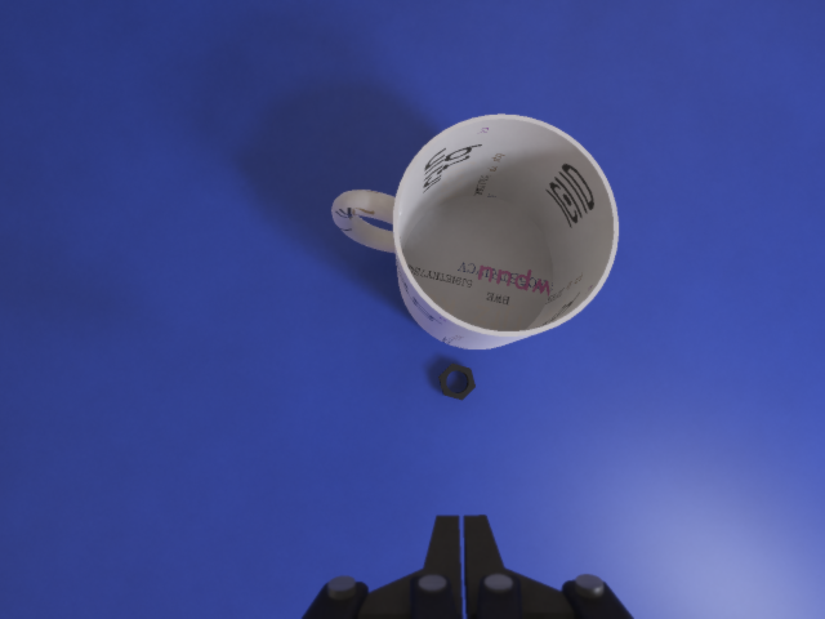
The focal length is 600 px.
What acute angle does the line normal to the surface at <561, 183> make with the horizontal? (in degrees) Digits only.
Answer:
0
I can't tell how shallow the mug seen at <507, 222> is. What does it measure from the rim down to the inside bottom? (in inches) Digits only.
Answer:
3
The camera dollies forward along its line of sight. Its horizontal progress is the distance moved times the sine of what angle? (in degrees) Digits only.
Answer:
7
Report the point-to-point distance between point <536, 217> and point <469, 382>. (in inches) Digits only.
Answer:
3
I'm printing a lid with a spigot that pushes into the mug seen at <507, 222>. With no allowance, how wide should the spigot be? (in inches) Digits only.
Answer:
3
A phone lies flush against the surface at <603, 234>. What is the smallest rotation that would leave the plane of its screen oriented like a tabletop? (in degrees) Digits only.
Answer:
90
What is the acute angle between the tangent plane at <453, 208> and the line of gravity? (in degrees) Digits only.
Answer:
89
